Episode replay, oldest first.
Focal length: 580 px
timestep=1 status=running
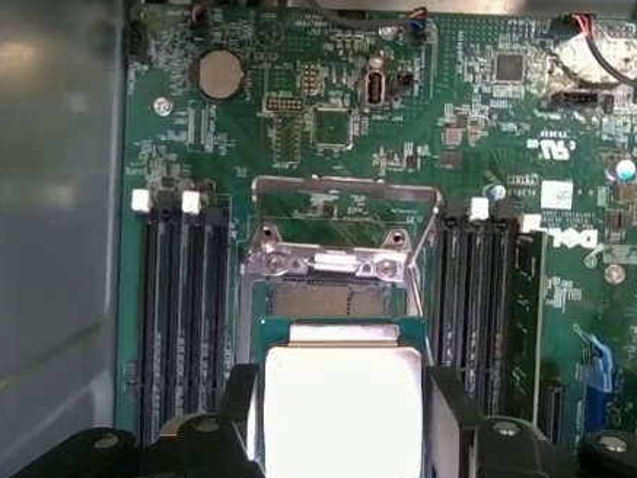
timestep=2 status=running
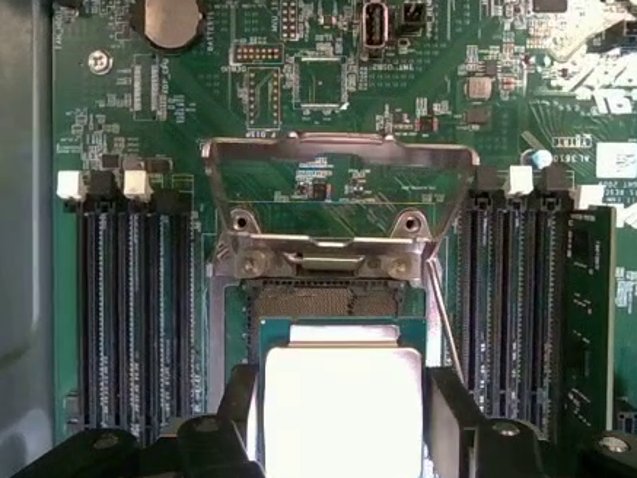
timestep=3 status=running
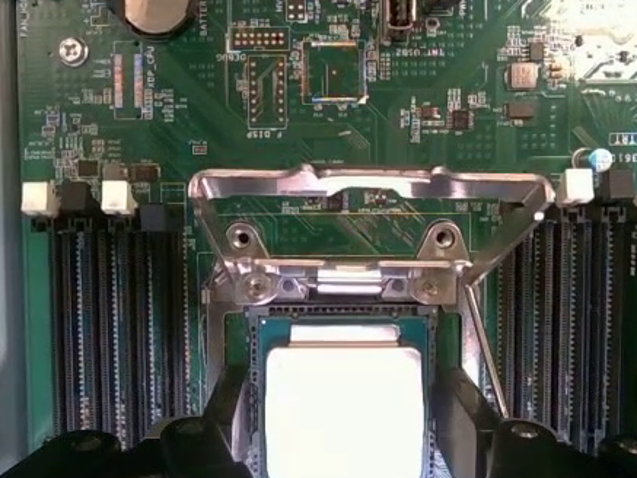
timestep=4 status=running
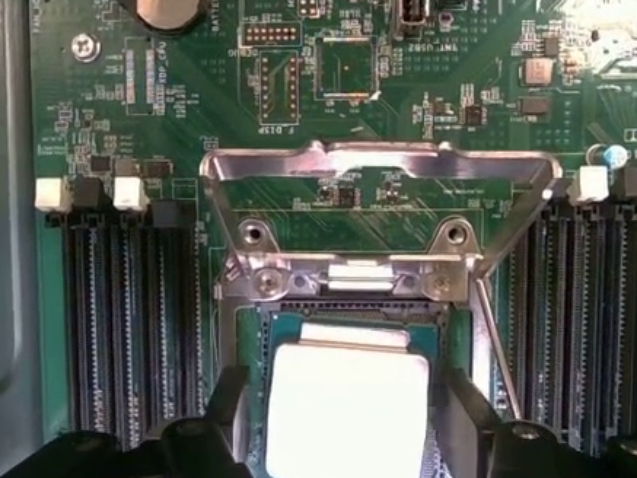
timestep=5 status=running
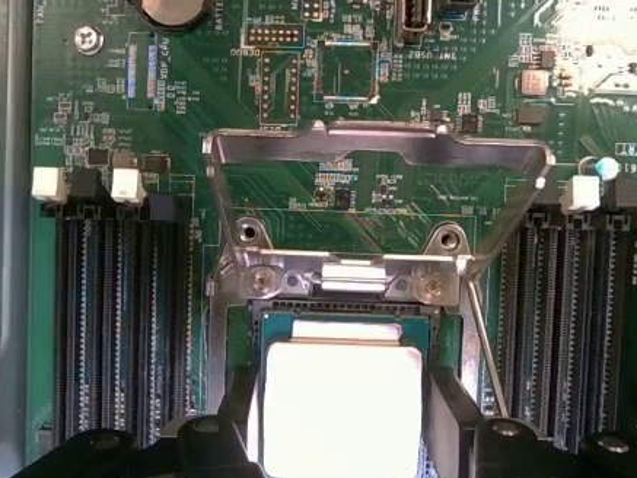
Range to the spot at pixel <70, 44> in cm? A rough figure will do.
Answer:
16 centimeters
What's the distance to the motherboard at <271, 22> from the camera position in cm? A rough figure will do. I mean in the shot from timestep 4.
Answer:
15 centimeters
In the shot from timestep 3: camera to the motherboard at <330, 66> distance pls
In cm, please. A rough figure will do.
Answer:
16 centimeters
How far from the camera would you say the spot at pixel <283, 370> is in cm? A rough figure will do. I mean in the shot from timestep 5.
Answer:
16 centimeters
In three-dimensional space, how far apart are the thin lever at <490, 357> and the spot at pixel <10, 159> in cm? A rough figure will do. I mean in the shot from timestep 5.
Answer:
14 centimeters
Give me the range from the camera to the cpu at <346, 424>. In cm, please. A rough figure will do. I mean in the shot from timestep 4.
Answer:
16 centimeters
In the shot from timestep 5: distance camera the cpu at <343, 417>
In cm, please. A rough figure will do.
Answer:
16 centimeters
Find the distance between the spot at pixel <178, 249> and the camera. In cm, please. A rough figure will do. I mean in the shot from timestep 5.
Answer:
16 centimeters
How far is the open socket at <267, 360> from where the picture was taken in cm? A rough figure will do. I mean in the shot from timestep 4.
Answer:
16 centimeters
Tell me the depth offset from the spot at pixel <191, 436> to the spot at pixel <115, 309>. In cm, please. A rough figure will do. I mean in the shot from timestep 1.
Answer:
15 centimeters
